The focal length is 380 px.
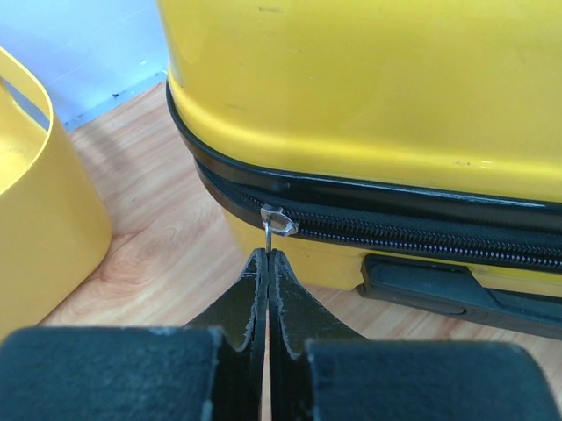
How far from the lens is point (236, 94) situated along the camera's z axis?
12.3 cm

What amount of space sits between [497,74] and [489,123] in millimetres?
15

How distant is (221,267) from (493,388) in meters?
0.250

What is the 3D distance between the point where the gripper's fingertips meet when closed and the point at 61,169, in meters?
0.128

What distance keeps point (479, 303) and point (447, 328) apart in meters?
0.093

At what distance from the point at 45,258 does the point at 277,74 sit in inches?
7.16

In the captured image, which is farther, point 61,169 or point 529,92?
point 61,169

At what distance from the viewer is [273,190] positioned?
14.4cm

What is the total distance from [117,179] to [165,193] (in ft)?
0.153

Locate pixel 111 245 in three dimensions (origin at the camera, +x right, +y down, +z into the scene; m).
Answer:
(-0.130, 0.026, 0.284)

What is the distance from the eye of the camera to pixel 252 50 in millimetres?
109

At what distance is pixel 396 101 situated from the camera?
11.2 centimetres

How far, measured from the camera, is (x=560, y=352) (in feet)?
0.773

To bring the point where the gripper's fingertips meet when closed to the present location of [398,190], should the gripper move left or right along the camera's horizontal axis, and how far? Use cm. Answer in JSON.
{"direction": "right", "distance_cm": 4.6}

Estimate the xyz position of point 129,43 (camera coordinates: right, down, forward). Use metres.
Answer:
(-0.153, -0.168, 0.377)

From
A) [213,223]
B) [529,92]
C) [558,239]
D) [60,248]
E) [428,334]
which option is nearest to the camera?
[529,92]

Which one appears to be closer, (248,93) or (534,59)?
(534,59)

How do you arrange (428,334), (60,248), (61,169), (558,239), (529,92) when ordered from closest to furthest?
1. (529,92)
2. (558,239)
3. (61,169)
4. (60,248)
5. (428,334)

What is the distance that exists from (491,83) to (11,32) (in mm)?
364

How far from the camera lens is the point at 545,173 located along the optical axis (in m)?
0.119

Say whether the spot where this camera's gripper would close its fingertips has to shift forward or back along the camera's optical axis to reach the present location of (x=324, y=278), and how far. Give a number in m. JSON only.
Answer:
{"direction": "forward", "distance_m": 0.066}

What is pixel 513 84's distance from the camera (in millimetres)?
101

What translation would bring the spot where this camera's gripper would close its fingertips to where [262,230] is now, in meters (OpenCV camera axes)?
(-0.003, -0.010, 0.018)

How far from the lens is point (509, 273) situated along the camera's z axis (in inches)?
6.24

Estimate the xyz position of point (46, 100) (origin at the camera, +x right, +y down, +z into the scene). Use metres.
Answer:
(-0.127, -0.059, 0.200)

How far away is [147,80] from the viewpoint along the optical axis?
408 millimetres

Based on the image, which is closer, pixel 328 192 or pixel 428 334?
pixel 328 192
